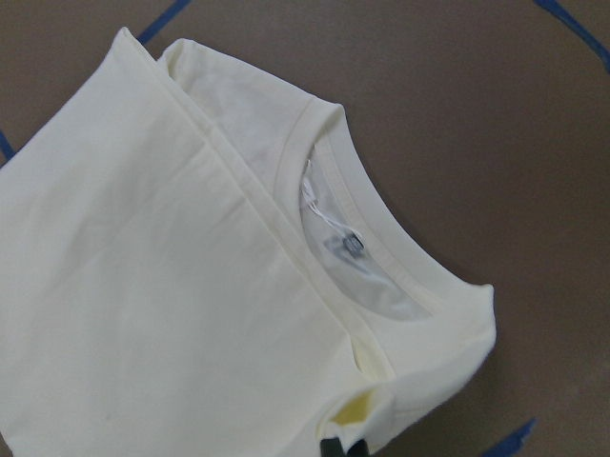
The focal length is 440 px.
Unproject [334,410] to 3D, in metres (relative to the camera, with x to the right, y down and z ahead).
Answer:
(0.011, 0.075, 0.179)

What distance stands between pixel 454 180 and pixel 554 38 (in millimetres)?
113

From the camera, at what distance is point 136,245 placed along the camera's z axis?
339 mm

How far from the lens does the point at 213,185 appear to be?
1.064 ft

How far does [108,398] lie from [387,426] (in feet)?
0.789

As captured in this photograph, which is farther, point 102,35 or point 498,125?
point 102,35

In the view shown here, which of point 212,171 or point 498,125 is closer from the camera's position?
point 498,125

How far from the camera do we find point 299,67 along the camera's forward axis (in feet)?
1.064

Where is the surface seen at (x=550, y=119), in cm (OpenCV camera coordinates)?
(15.8, -7.0, 28.4)

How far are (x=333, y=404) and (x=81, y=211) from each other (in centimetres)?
26.8

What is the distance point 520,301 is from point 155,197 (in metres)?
0.267

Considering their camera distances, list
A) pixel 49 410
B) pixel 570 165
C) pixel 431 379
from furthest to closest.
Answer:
pixel 49 410, pixel 570 165, pixel 431 379

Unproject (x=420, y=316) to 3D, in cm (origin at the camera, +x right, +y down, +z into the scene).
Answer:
(7.1, 5.5, 27.3)

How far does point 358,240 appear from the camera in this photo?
0.970 feet

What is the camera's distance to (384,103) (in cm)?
30.8

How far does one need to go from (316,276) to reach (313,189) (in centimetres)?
6.1

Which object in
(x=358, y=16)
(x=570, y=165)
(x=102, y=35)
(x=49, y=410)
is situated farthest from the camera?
(x=102, y=35)

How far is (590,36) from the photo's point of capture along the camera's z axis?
0.283m

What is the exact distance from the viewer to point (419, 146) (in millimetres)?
301

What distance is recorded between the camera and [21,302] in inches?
14.04

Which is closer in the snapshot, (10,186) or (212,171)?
(212,171)

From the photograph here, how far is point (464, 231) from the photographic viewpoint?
0.950ft

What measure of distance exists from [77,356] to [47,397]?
0.043 m
